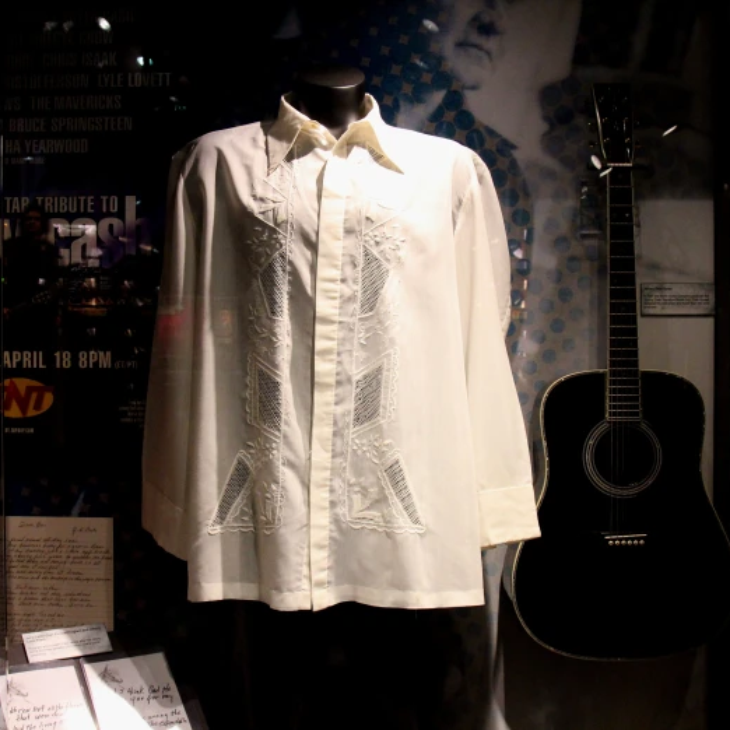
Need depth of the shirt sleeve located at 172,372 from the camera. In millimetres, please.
around 1993 mm
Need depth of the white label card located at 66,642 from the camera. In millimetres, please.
around 2116 mm
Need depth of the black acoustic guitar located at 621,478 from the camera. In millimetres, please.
around 2116 mm
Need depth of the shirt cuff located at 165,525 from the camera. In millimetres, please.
around 1977 mm
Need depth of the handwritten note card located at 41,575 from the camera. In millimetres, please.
around 2201 mm
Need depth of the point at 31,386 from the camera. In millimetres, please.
around 2179 mm
